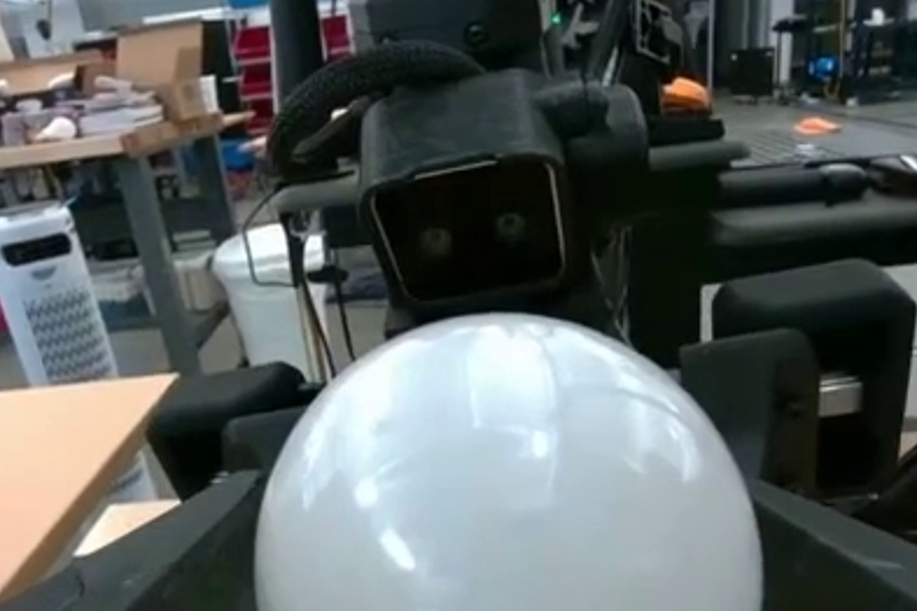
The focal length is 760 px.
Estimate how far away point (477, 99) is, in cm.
17.5
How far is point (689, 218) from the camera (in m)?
0.759
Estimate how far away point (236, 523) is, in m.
0.091
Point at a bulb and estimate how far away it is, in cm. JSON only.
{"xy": [507, 558], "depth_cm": 7.3}
